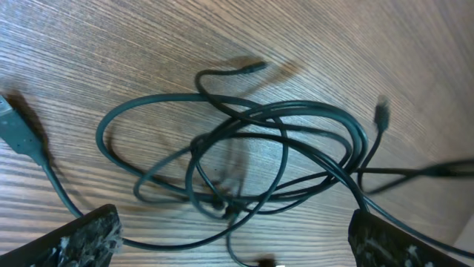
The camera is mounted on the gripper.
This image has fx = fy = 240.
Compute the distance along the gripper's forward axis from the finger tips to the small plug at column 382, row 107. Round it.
In the gripper's forward direction, the gap from the tips to the small plug at column 382, row 107 measures 0.21 metres.
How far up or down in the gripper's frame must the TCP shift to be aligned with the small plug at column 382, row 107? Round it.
The TCP, moving up or down in the gripper's frame to center on the small plug at column 382, row 107, needs to go 0.03 metres down.
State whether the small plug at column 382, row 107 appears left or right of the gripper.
Relative to the gripper, the small plug at column 382, row 107 is on the right.
